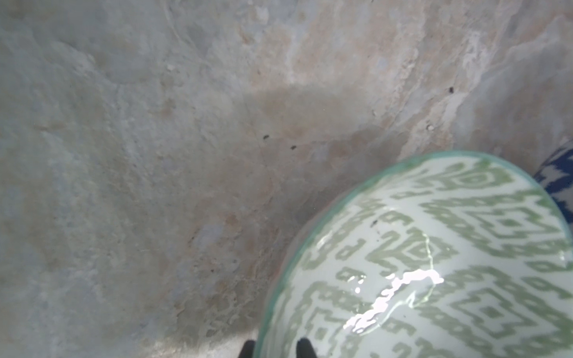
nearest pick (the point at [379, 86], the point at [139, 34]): the point at [139, 34]
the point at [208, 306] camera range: 11.2 cm
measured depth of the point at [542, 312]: 10.2 cm
